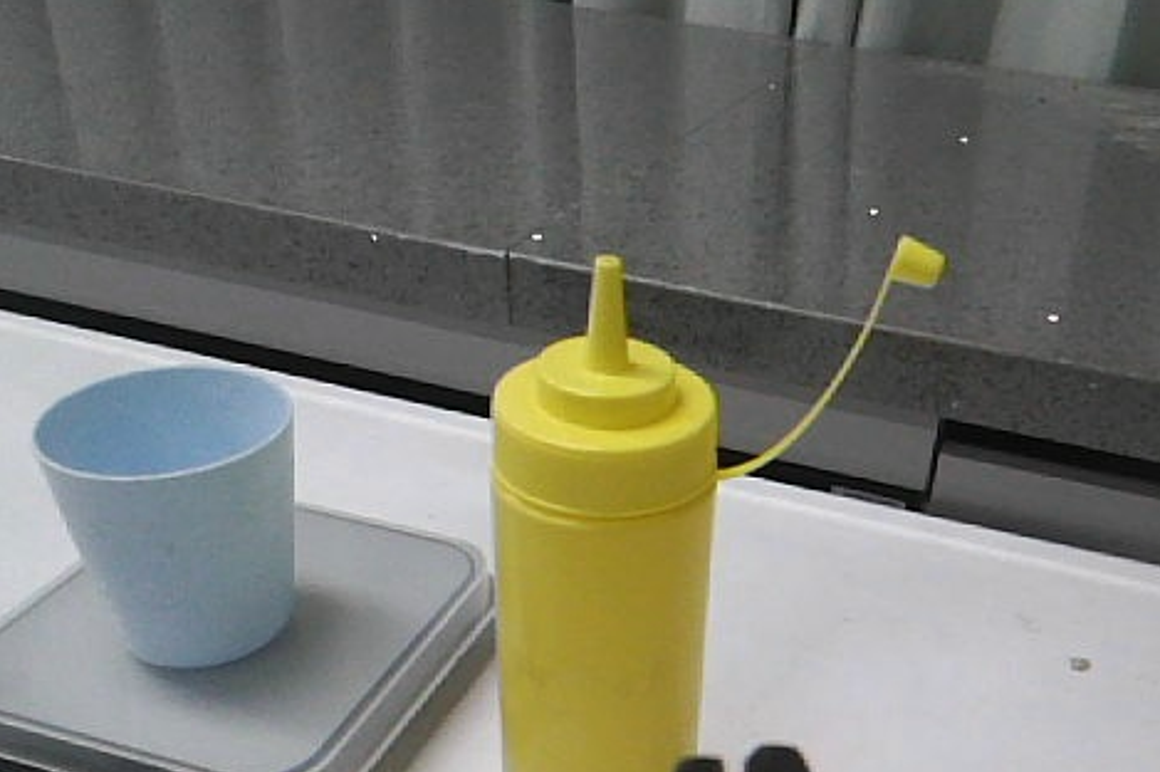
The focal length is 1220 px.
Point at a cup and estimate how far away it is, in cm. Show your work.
Pixel: (181, 565)
Edges: (164, 369), (164, 664)
Size in the image = 664 − 369 = 295 px
Actual size ≈ 10.1 cm
Depth = focal length × actual size / size in the image = 1220 × 10.1 / 295 = 41.8 cm
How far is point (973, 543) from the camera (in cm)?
58.6
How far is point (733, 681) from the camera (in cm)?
48.9
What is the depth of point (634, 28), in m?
1.096
